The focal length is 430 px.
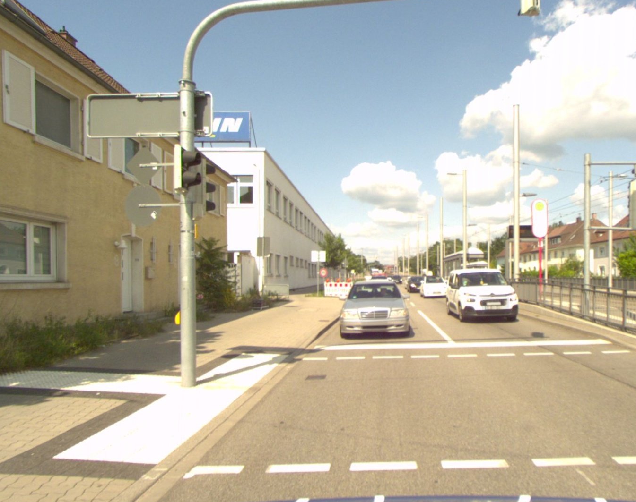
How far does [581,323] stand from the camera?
10.4 m

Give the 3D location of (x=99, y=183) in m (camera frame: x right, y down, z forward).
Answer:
(-5.18, -1.60, 11.63)

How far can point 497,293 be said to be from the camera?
13.2 metres

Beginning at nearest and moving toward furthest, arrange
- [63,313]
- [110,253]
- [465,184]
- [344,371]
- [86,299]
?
[344,371] → [63,313] → [86,299] → [110,253] → [465,184]

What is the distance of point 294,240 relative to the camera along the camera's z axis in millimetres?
41452

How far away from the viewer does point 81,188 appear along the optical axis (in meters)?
11.0

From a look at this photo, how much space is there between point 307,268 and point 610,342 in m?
41.3

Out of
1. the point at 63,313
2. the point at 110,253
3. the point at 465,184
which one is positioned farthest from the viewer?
the point at 465,184

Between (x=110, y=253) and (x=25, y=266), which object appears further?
(x=110, y=253)

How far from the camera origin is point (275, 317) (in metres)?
16.2

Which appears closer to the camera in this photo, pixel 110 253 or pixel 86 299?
pixel 86 299

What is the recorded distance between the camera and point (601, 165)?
10.7 metres

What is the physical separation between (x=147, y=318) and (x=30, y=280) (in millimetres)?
3566

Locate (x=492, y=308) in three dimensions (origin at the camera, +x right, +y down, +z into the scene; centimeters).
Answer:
(574, 186, 1317)

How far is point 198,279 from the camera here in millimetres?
17805

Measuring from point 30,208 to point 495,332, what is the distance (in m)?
10.9

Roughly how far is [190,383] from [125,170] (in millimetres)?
3122

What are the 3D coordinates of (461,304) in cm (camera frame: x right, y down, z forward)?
(480, 175, 1344)

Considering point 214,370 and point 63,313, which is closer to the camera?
point 214,370

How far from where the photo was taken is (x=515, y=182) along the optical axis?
1788cm

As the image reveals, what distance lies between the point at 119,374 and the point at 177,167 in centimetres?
367

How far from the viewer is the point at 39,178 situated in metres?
9.72

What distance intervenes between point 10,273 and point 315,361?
6123mm
